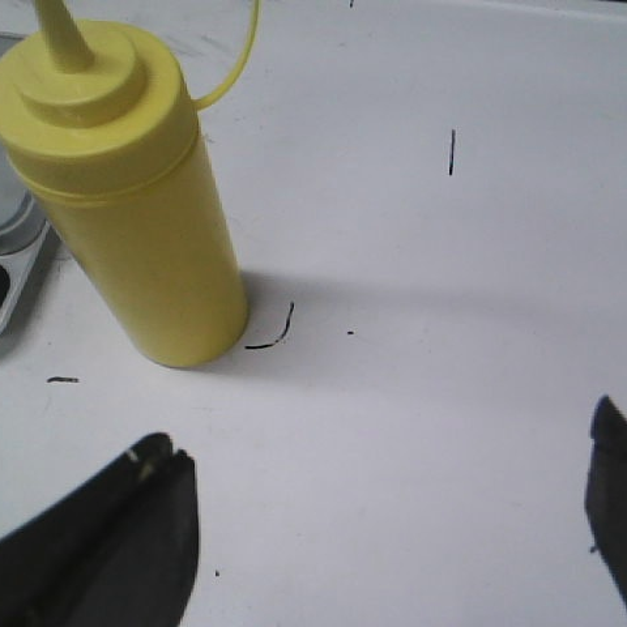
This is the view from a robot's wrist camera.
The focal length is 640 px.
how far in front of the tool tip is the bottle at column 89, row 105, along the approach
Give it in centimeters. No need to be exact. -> 10 centimeters
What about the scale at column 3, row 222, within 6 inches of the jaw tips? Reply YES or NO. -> NO
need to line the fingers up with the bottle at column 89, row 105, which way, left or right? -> left
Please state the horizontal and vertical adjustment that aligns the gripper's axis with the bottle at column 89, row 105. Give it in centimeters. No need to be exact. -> left by 9 centimeters / up by 6 centimeters
